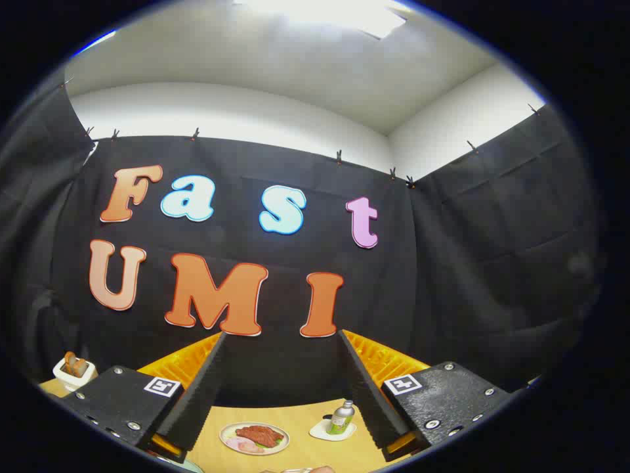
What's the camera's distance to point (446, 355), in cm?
About 70.5 cm.
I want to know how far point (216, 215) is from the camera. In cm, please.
Around 77.9 cm.
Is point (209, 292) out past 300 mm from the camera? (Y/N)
Y
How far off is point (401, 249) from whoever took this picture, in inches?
I'd estimate 41.9 in.
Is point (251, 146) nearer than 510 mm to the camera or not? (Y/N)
N
